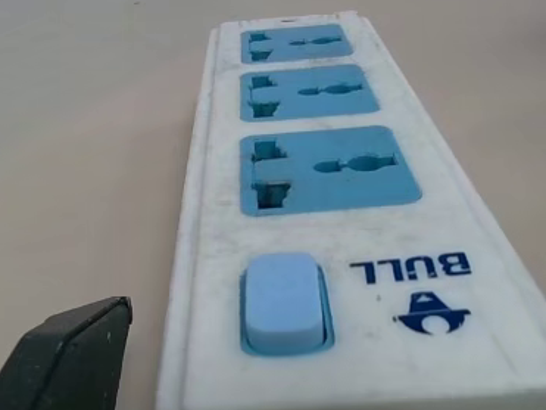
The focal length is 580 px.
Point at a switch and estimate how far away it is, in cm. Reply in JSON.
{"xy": [284, 310], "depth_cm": 7.4}
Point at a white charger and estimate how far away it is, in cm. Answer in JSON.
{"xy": [370, 362], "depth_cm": 7.1}
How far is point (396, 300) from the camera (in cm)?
7.9
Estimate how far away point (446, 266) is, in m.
0.083
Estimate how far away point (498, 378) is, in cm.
6.8
